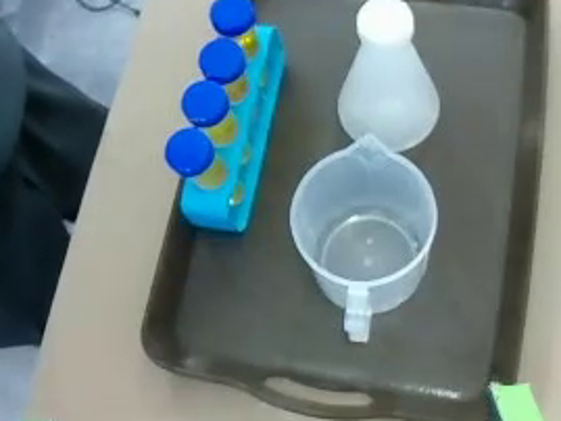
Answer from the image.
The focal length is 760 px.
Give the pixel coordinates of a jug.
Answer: 363,234
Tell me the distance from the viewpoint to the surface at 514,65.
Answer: 63.8 cm
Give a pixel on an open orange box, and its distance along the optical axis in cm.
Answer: I can't find the open orange box in this picture.
